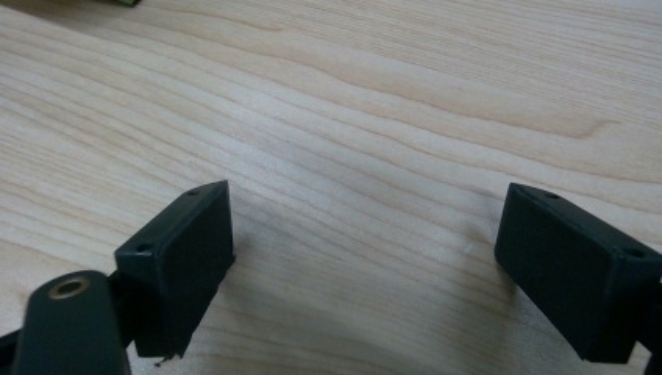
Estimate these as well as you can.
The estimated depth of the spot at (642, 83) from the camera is 132mm.
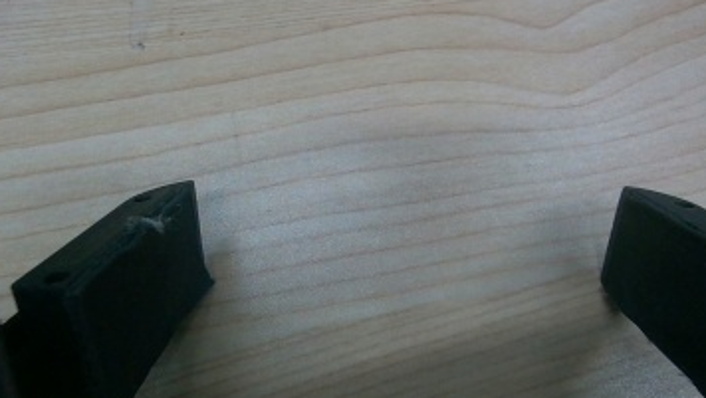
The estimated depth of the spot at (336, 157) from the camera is 111mm.
